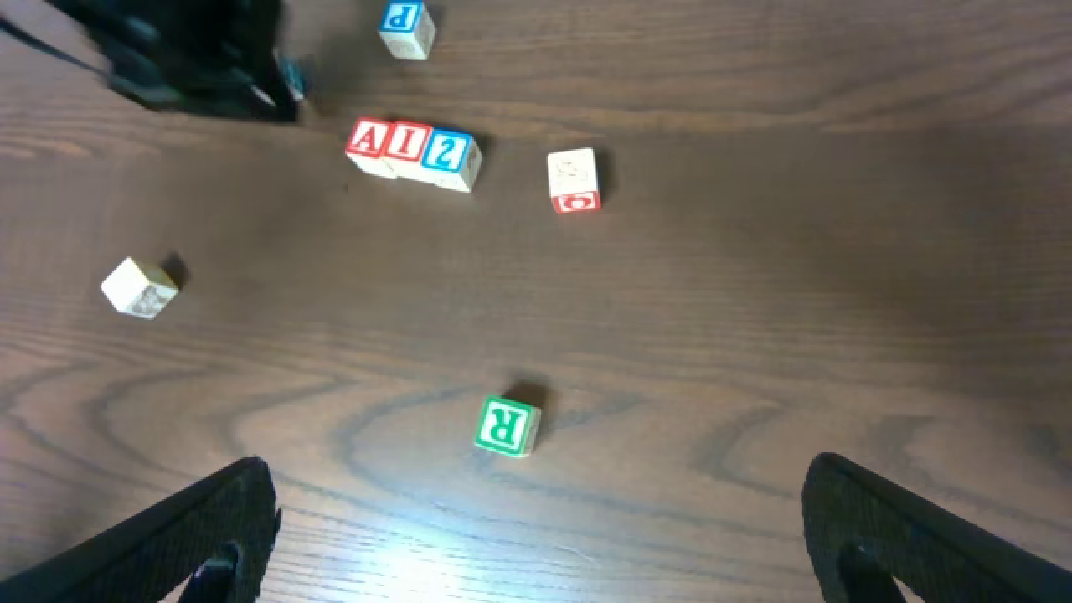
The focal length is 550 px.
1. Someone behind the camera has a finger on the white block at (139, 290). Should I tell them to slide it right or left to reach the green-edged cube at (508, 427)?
right
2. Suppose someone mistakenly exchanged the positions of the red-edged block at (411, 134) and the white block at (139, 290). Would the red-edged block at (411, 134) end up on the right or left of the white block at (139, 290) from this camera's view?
left
